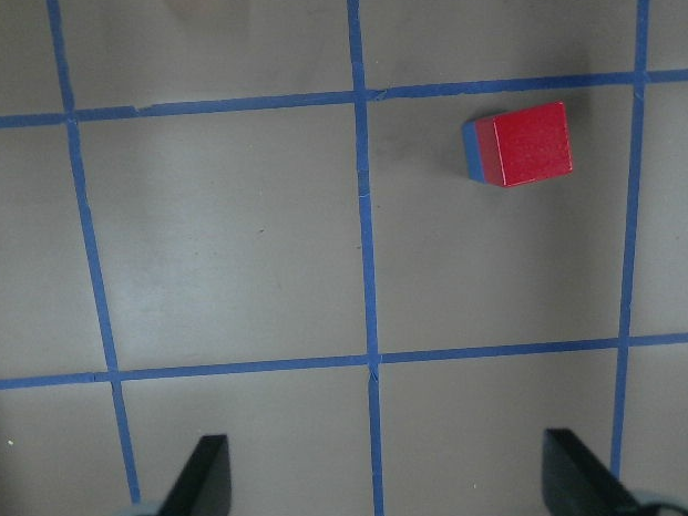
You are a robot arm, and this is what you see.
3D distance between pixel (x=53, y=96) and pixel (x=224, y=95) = 14 cm.
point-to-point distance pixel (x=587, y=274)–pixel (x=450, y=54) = 23 cm.
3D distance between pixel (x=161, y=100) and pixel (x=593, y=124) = 37 cm.
